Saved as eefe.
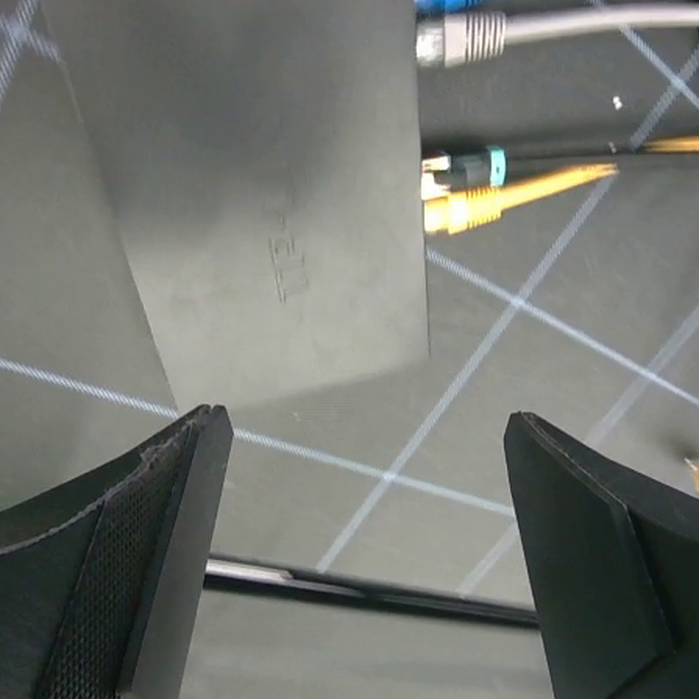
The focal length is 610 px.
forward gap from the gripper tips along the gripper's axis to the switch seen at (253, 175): 81mm.
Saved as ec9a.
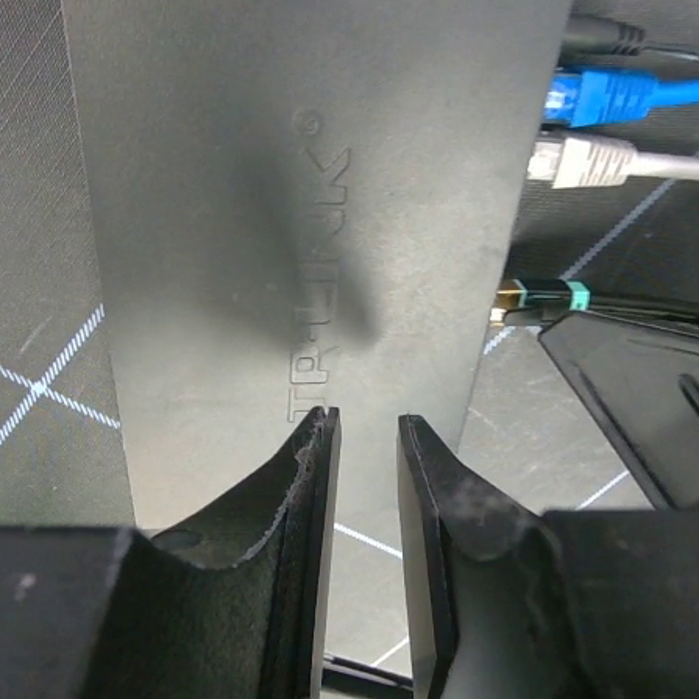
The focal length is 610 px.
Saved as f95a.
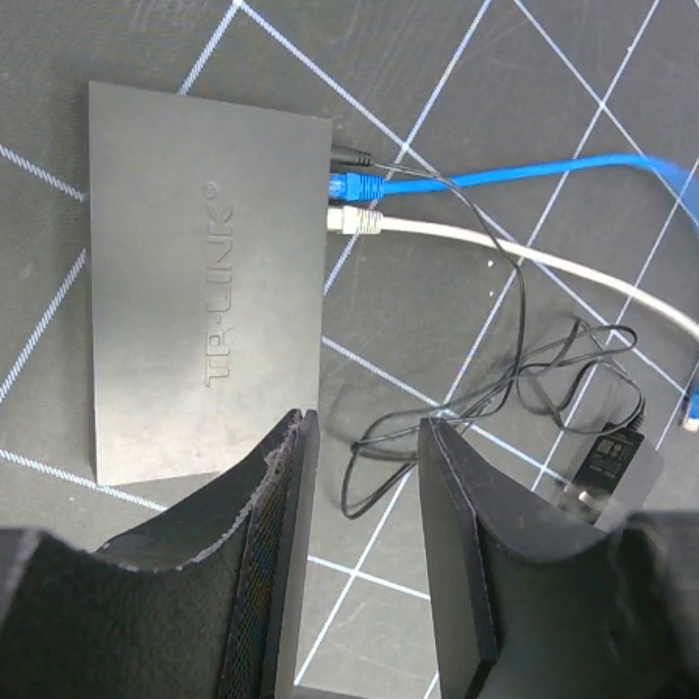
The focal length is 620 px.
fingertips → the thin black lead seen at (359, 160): 179mm.
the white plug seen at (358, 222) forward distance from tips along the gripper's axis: 155mm.
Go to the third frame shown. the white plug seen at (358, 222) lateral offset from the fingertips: 6mm to the left.
